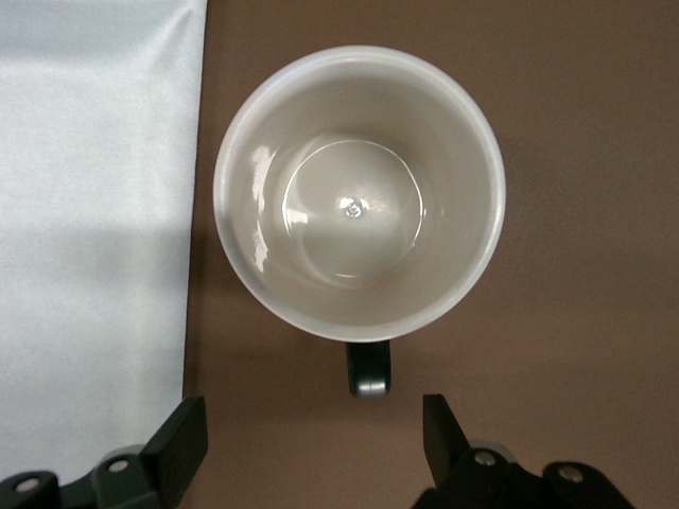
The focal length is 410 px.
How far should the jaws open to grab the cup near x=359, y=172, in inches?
approximately 4.0 in
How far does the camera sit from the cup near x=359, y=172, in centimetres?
approximately 19.5 cm
